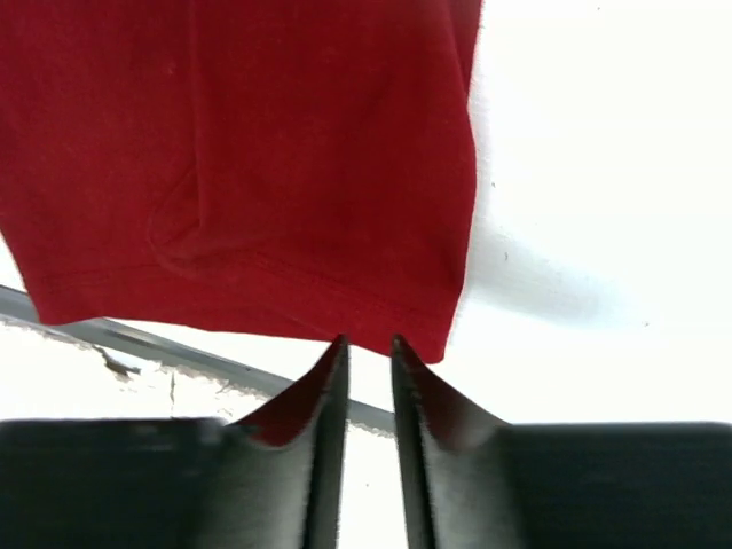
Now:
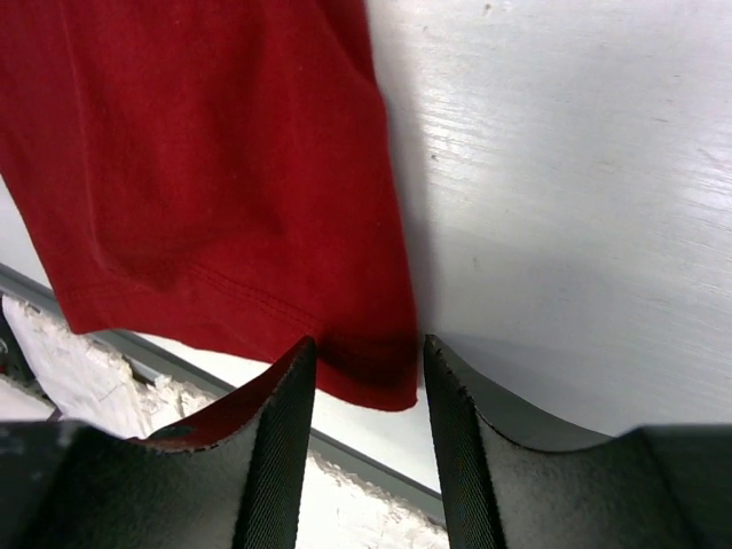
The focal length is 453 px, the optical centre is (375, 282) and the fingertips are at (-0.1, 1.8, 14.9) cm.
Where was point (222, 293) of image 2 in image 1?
[281, 279]
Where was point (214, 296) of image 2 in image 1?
[269, 281]
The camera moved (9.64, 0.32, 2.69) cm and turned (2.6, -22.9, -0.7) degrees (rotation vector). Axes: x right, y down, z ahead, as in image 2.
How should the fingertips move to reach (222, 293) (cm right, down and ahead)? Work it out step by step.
Match in image 1: (281, 279)
Lens distortion: small
Without the rotation = (281, 279) rotated by (-2.6, 22.9, 0.7) degrees = (464, 300)
Parallax in x = 464 - 222 = 242 px
Pixels from centre = 464 - 375 = 89 px
Depth = (focal length × move right - pixels from centre × move ahead) / parallax = (453 × 9.64 - 89 × 2.69) / 242 = (4366.92 - 239.41) / 242 = 4127.51 / 242 = 17.1 cm
Right of the camera = (x - centre x) × depth / focal length = (222 - 375) × 17.1 / 453 = -5.8 cm
Down from the camera = (y - centre y) × depth / focal length = (293 - 282) × 17.1 / 453 = 0.4 cm
From the fingertips = (right, down, depth) - fingertips = (-5.8, 0.4, 17.1) - (-0.1, 1.8, 14.9) = (-5.7, -1.4, 2.2) cm
Is that point where the fingertips would close? no
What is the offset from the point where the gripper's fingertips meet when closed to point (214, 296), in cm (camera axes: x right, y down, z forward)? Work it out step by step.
Match in image 1: (269, 281)
Lens distortion: small
Without the rotation = (269, 281) rotated by (-2.6, 22.9, 0.7) degrees = (453, 302)
Parallax in x = 453 - 214 = 239 px
Pixels from centre = 453 - 375 = 78 px
Depth = (focal length × move right - pixels from centre × move ahead) / parallax = (453 × 9.64 - 78 × 2.69) / 239 = (4366.92 - 209.82) / 239 = 4157.1 / 239 = 17.4 cm
Right of the camera = (x - centre x) × depth / focal length = (214 - 375) × 17.4 / 453 = -6.2 cm
Down from the camera = (y - centre y) × depth / focal length = (296 - 282) × 17.4 / 453 = 0.5 cm
From the fingertips = (right, down, depth) - fingertips = (-6.2, 0.5, 17.4) - (-0.1, 1.8, 14.9) = (-6.1, -1.3, 2.5) cm
Is that point where the fingertips would close? no
